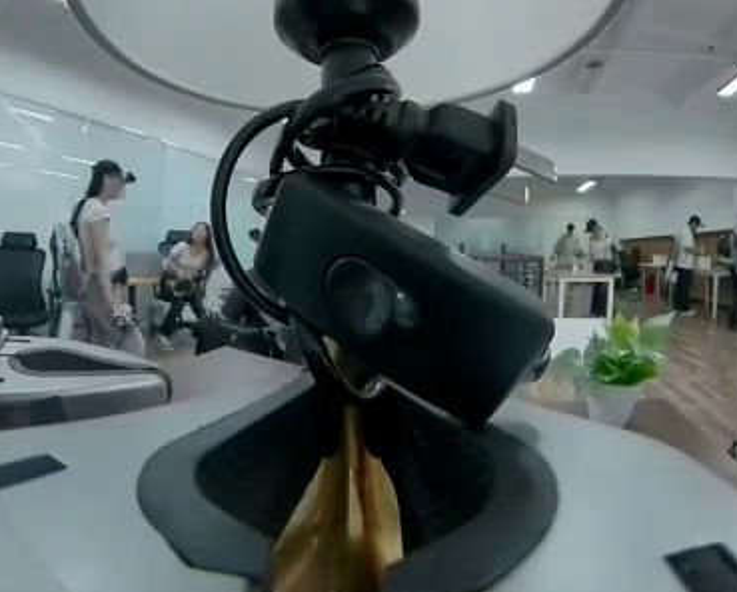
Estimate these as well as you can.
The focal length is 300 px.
I need to know which of the surface at (586,409) and the surface at (566,99) is farther from the camera.

Comparing the surface at (586,409) with the surface at (566,99), the object at greater depth is the surface at (566,99).

What is the true 3D distance from the surface at (108,109) to the surface at (132,145)?

A string stretched from the surface at (108,109) to the surface at (132,145) would measure 49 cm.

Say the depth of the surface at (132,145).

The camera depth at the surface at (132,145) is 258 cm.

distance from camera to the surface at (192,107)?

Looking through the camera, the surface at (192,107) is about 311 cm away.

